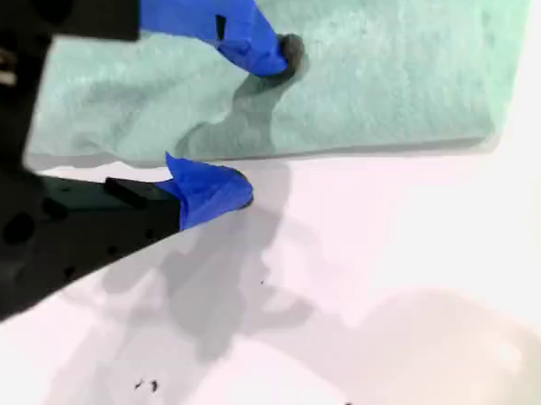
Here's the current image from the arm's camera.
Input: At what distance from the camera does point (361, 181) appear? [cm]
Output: About 13.0 cm
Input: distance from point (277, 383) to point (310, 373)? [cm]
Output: About 1.3 cm
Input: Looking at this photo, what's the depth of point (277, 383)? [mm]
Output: About 134 mm
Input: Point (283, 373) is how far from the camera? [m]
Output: About 0.134 m
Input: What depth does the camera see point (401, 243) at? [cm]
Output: About 12.1 cm
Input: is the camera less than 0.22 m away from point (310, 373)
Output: Yes
